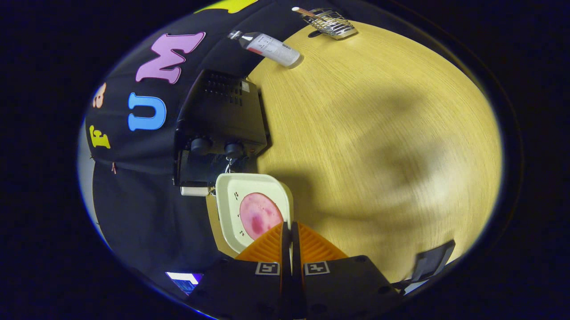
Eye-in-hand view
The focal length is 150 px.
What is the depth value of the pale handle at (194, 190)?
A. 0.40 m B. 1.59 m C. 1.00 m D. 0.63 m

D

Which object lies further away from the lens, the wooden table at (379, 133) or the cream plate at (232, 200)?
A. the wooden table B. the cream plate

B

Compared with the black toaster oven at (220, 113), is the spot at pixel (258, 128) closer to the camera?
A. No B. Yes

A

